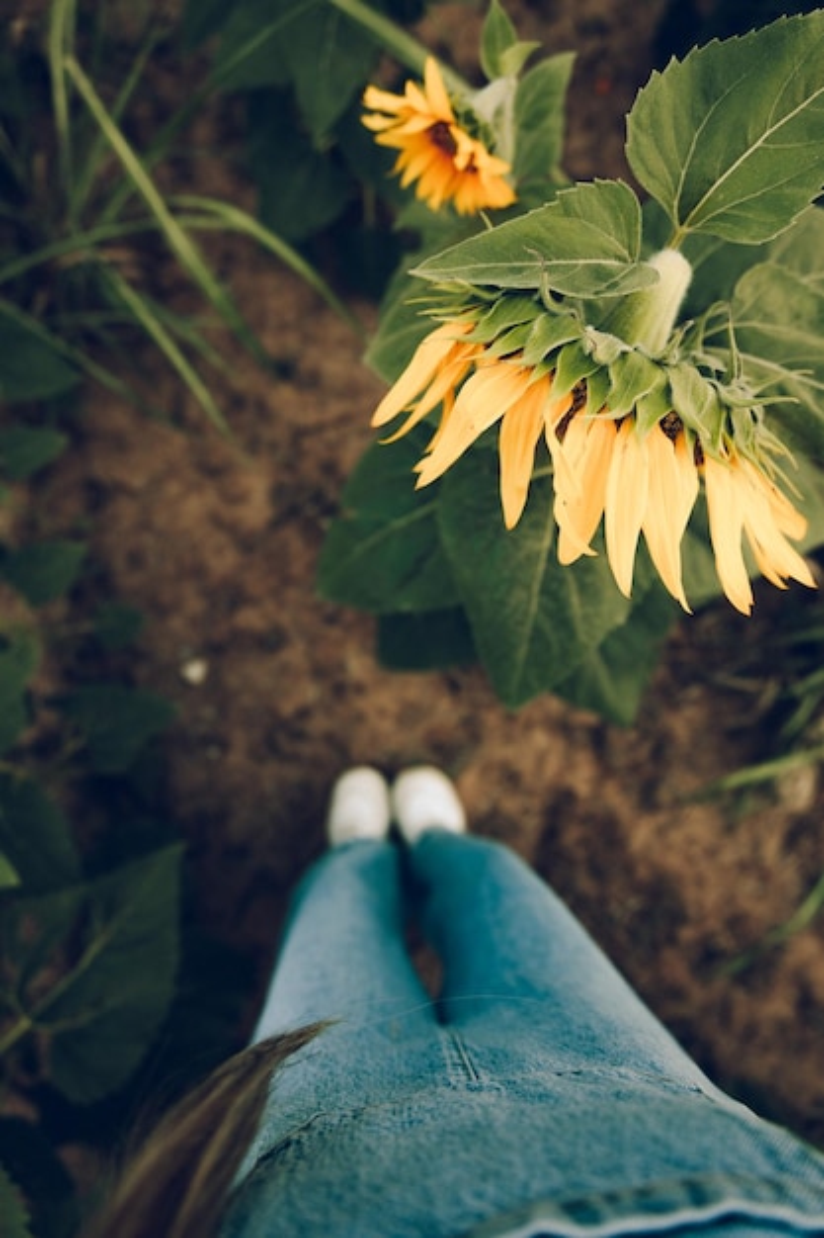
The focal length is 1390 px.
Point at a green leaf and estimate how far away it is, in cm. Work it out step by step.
Location: (522, 584)
Edges: (463, 457), (566, 677)
Apparent size = √((566 − 463)² + (677 − 457)²) = 243 px
True size ≈ 17.8 cm
Distance = focal length × true size ÷ apparent size = 1390 × 17.8 ÷ 243 = 101.8 cm
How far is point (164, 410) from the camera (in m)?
1.563
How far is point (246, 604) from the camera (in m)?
1.583
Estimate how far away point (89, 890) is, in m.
1.281
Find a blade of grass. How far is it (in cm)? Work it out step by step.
Location: (164, 216)
Edges: (66, 62), (263, 362)
Apparent size = √((263 − 66)² + (362 − 62)²) = 359 px
True size ≈ 31.3 cm
Distance = focal length × true size ÷ apparent size = 1390 × 31.3 ÷ 359 = 121.2 cm
